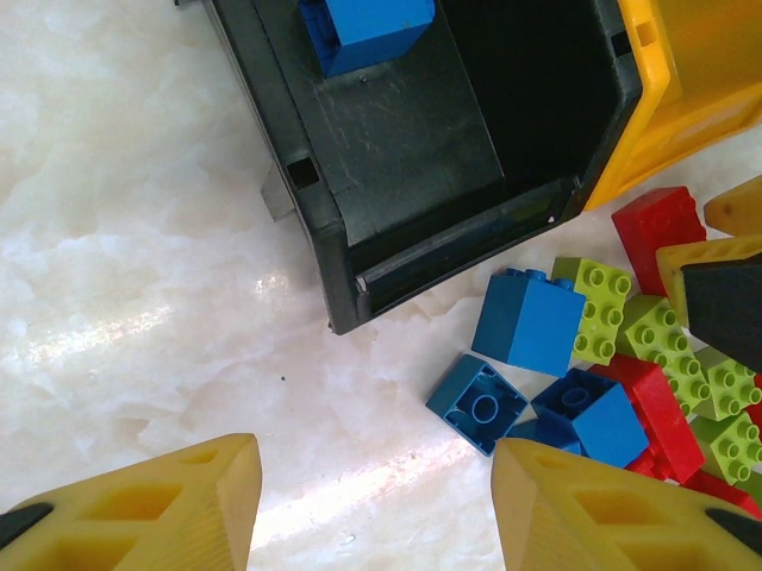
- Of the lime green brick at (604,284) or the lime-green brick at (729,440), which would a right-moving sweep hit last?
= the lime-green brick
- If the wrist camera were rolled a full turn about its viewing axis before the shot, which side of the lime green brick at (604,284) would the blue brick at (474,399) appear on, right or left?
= left
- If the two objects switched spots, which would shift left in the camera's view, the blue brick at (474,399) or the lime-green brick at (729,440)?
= the lime-green brick
